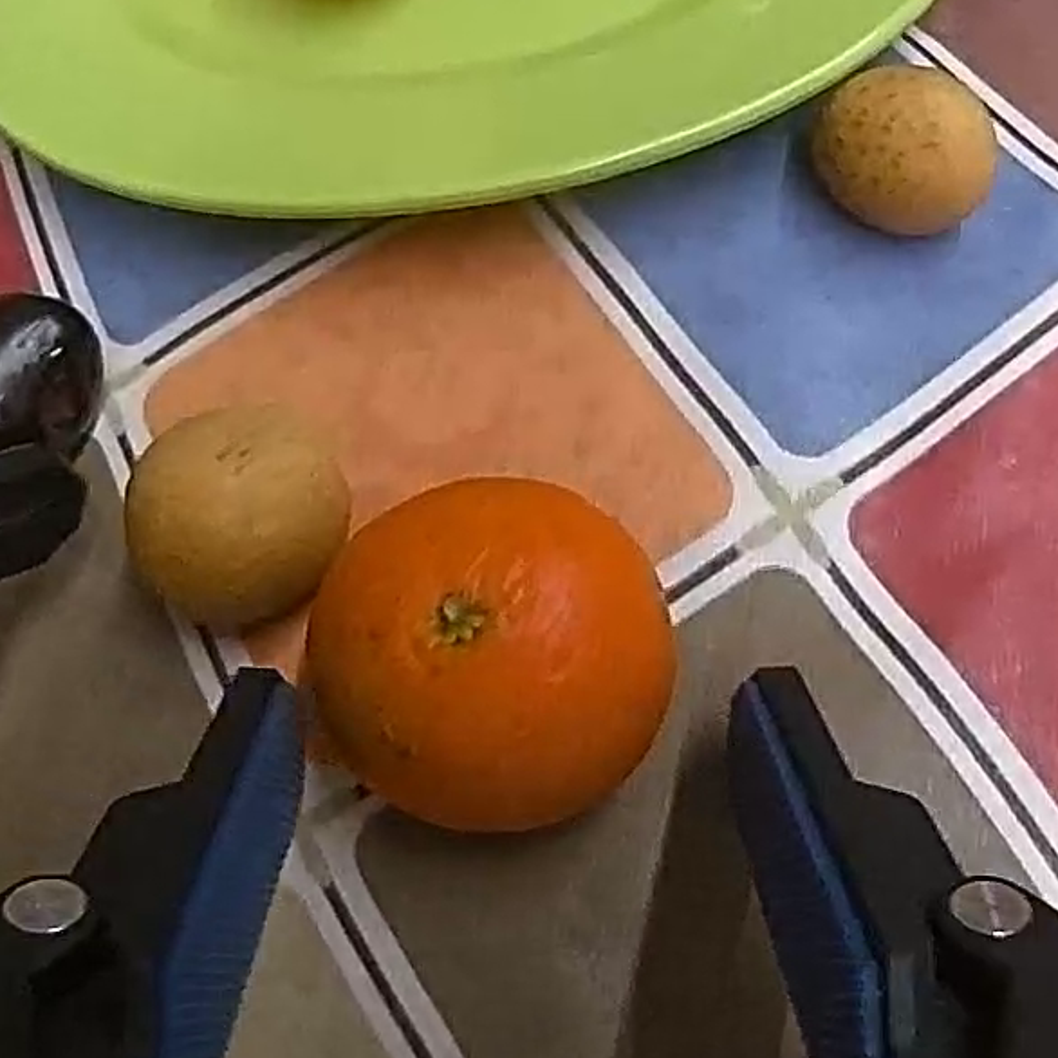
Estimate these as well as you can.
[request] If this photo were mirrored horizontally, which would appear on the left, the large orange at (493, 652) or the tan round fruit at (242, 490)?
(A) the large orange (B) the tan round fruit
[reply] (A)
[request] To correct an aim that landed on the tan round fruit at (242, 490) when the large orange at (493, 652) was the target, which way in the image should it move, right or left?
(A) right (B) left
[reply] (A)
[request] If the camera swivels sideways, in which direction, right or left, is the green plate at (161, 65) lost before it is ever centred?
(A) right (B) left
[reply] (A)
